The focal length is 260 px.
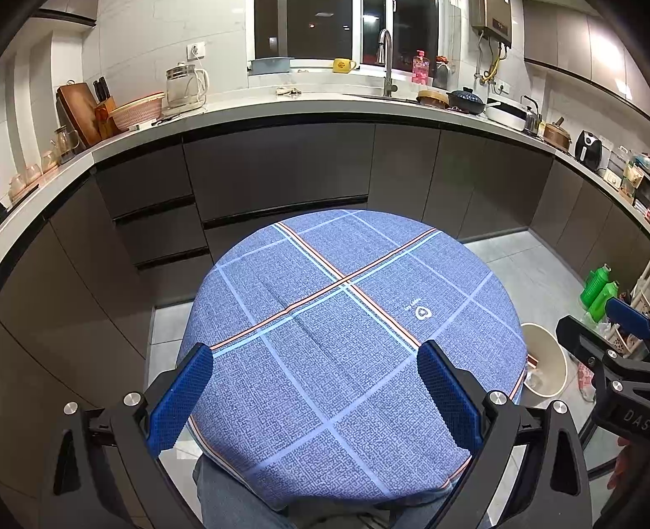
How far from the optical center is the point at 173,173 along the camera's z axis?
2.315ft

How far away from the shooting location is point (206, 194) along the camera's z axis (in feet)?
2.62

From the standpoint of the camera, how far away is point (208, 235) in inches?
35.55

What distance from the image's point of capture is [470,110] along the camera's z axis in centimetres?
122.3

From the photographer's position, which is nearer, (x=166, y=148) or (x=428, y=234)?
(x=428, y=234)

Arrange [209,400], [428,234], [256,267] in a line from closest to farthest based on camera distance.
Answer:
1. [209,400]
2. [256,267]
3. [428,234]

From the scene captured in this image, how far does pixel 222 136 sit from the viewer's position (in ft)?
2.28

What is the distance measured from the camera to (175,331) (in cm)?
94.5

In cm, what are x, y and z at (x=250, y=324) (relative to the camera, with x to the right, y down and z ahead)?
(-10.5, 8.4, 34.3)

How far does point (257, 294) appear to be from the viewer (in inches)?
15.24

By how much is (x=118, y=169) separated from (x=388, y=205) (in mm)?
1083

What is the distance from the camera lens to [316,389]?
275mm

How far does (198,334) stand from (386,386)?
262mm

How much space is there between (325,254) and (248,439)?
33.0 cm

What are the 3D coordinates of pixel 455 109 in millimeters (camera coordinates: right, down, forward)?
(740, -886, 1121)

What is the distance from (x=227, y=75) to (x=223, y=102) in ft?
0.70

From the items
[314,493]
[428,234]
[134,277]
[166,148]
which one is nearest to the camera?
[314,493]

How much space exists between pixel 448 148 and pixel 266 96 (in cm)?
84.2

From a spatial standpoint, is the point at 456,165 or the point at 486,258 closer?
the point at 456,165

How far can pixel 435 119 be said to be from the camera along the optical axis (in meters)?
0.87

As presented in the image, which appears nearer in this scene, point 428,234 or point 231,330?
point 231,330

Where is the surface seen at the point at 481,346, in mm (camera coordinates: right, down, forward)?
(233, 119, 316)

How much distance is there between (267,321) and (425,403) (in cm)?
23.9
